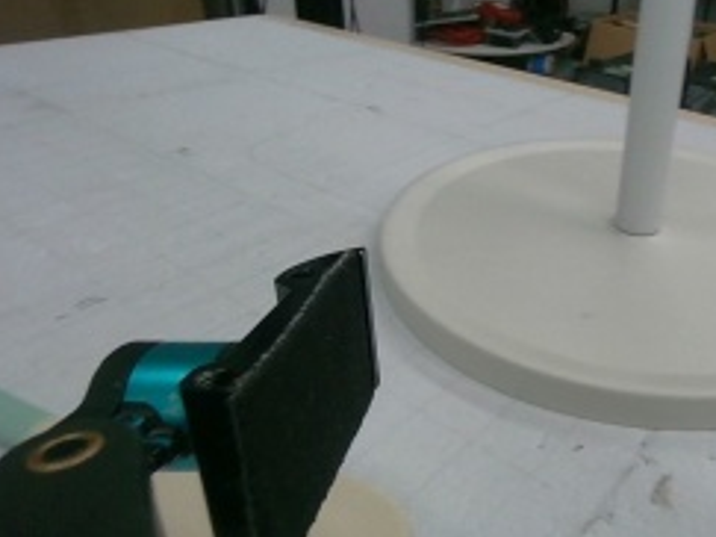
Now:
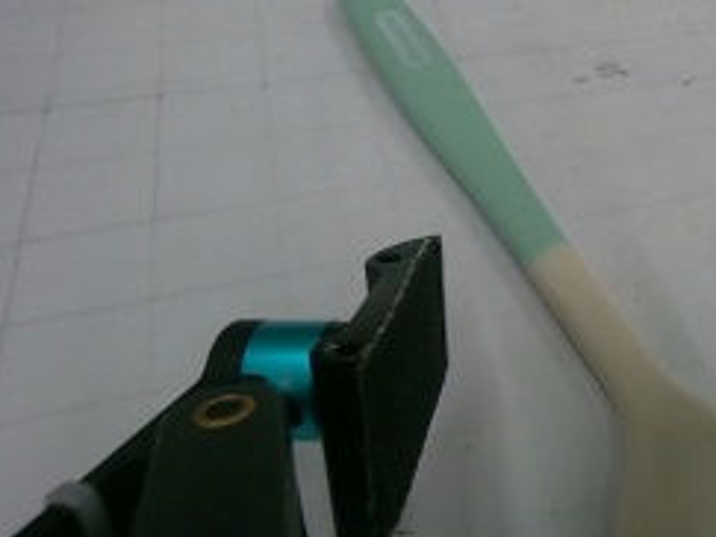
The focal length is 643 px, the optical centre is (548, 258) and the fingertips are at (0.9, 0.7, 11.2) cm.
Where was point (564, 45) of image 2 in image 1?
[42, 300]
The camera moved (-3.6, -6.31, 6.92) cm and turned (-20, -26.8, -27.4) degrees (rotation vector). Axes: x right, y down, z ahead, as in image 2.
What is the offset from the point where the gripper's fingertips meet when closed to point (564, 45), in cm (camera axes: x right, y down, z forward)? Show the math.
In image 1: (42, 300)
Lens distortion: small
Without the rotation = (42, 300) rotated by (20, 26.8, 27.4) degrees = (470, -58)
Parallax in y = -58 - 45 = -103 px
Pixels from centre = -58 - 258 = -316 px
Depth = (focal length * move down - pixels from centre * move ahead) / parallax = (643 * (-6.31) - (-316) * 6.92) / (-103) = (-4057.33 - (-2186.72)) / (-103) = -1870.61 / (-103) = 18.2 cm
Right of the camera = (x - centre x) * depth / focal length = (564 - 548) * 18.2 / 643 = 0.5 cm
Down from the camera = (y - centre y) * depth / focal length = (45 - 258) * 18.2 / 643 = -6.0 cm
Offset = (right, down, depth) - fingertips = (0.5, -6.0, 18.2) - (0.9, 0.7, 11.2) = (-0.4, -6.7, 7.0) cm
Would the fingertips close on that exact spot? no
